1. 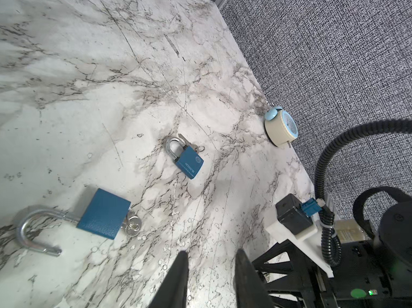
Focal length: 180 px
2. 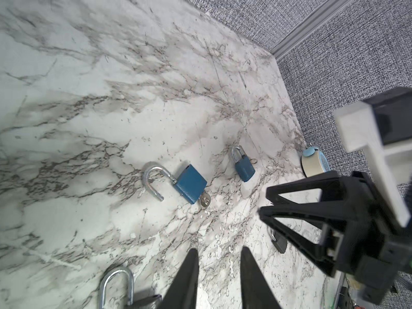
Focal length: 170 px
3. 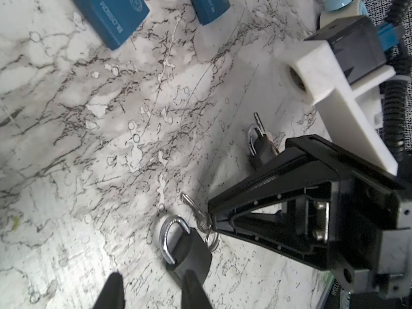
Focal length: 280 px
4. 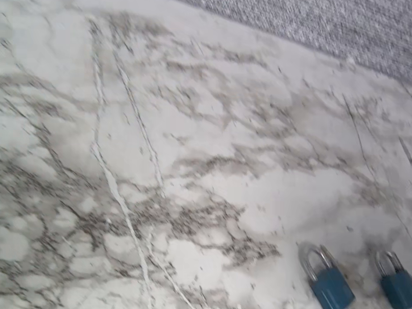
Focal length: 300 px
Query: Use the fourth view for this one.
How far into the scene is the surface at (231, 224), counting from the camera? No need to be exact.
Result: 12 inches
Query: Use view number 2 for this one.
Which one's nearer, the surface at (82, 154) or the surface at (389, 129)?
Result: the surface at (389, 129)
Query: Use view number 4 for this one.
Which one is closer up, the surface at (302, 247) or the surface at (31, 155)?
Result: the surface at (31, 155)
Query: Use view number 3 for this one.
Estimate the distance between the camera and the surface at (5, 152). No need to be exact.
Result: 4 inches
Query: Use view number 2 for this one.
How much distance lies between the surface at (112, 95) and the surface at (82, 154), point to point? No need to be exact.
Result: 3 inches
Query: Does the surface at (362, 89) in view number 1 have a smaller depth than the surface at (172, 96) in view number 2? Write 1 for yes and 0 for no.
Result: 0
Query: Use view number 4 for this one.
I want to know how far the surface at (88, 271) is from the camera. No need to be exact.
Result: 9 inches
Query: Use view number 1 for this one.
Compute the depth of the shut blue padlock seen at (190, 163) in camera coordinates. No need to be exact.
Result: 10 inches
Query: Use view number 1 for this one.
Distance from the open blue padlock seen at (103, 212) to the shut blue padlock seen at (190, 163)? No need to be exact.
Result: 5 inches
